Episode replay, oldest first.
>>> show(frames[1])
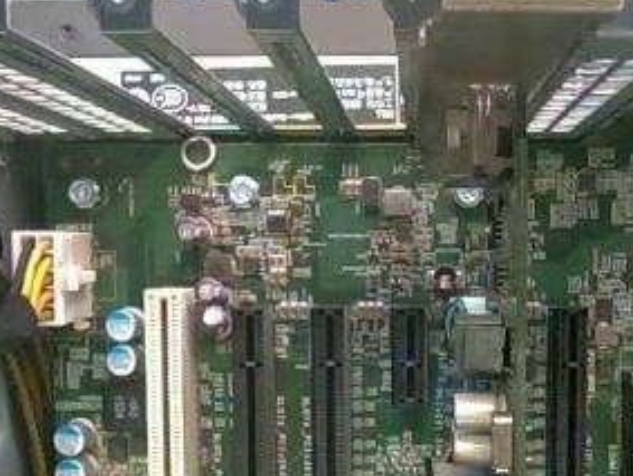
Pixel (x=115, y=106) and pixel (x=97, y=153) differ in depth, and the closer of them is pixel (x=115, y=106).
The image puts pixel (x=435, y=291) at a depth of 22.8 cm.
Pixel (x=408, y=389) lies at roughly 22.6 cm from the camera.
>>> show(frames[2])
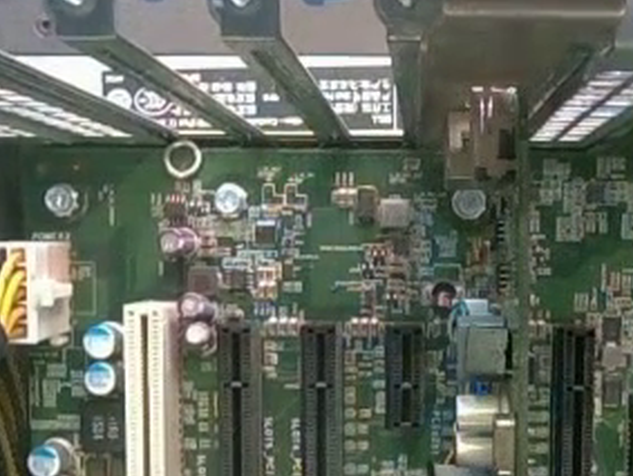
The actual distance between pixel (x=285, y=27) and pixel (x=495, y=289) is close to 11.7 cm.
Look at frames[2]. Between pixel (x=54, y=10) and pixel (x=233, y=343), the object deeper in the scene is pixel (x=233, y=343).
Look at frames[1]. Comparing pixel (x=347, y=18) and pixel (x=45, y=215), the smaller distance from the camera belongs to pixel (x=347, y=18).
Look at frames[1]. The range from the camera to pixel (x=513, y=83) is 15.9 cm.
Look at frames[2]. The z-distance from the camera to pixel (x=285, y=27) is 11.5 cm.
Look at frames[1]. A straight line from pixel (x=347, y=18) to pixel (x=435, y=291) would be 11.3 cm long.
